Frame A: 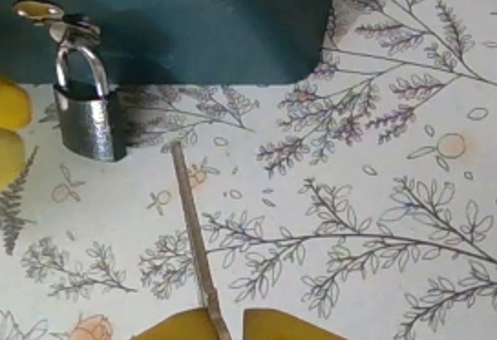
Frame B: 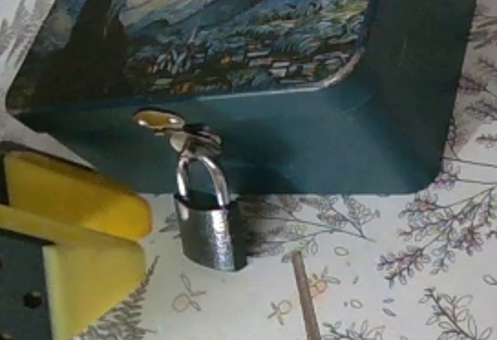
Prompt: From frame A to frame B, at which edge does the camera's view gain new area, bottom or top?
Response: top

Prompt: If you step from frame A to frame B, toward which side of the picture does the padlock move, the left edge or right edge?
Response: right edge

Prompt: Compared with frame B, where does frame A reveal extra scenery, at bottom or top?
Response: bottom

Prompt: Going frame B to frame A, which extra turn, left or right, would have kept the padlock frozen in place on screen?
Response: left

